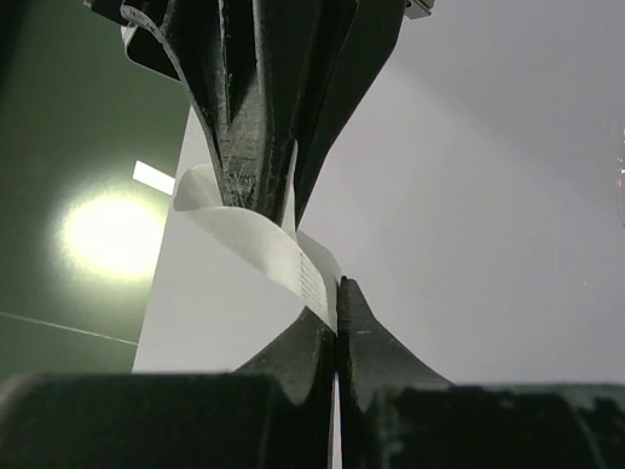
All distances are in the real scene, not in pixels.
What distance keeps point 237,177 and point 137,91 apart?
1.73 meters

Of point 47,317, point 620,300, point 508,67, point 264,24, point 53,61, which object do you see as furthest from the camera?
point 53,61

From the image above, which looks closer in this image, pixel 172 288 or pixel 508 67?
pixel 508 67

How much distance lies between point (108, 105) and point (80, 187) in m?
0.31

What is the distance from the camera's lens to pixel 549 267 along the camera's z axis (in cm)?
64.9

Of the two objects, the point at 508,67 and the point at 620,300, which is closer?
the point at 620,300

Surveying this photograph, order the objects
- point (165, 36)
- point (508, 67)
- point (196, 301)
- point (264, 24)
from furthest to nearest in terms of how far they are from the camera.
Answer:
point (196, 301) → point (508, 67) → point (165, 36) → point (264, 24)

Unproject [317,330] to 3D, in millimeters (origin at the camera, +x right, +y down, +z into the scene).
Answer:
(1, 21, 102)

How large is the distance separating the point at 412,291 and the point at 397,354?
65.4 cm

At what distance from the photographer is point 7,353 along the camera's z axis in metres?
1.66

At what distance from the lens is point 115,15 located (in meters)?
0.22

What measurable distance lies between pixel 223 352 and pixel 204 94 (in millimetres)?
744

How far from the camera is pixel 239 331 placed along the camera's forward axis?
831mm

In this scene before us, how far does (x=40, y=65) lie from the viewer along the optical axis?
6.129 feet

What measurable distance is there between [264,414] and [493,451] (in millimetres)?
16

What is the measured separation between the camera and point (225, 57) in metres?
0.13

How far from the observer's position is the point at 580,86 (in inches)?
26.67

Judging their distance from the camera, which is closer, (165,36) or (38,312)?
(165,36)

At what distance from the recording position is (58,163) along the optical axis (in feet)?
5.70

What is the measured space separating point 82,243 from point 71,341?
1.054 feet

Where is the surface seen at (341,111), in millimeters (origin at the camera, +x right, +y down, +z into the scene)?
(8, -34, 130)

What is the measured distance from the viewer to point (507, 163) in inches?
27.61

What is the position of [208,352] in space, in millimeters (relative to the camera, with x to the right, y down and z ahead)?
(-181, 207, 848)
